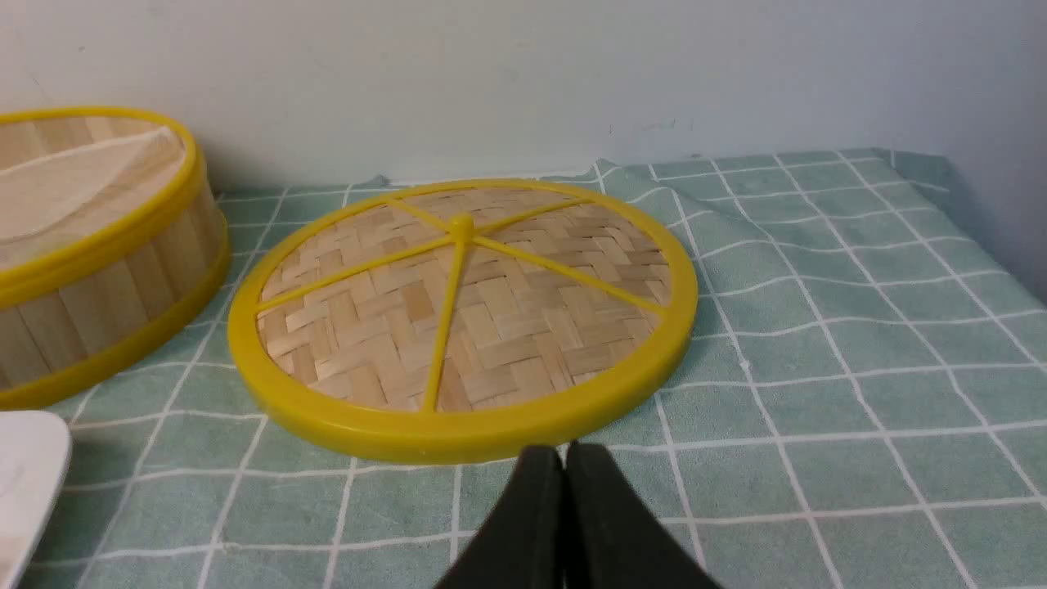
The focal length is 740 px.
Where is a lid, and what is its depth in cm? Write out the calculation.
Position in the image: (462, 311)
Opposite edges: (229, 345), (698, 298)
Apparent size = sqrt((698 - 229)**2 + (345 - 298)**2) = 471 px
Physical size ~ 24.0 cm
Depth = focal length * physical size / apparent size = 740 * 24.0 / 471 = 37.7 cm
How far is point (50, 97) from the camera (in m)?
0.512
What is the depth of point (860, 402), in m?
0.341
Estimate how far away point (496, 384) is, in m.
0.336
